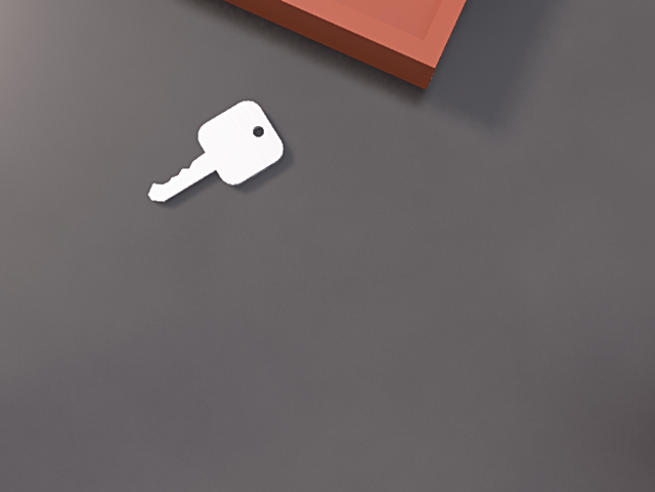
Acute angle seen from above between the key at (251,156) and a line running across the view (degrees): 32°
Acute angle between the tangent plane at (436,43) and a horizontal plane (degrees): 0°
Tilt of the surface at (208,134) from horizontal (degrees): 0°
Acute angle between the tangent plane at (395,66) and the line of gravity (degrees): 0°
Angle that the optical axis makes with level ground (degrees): 83°
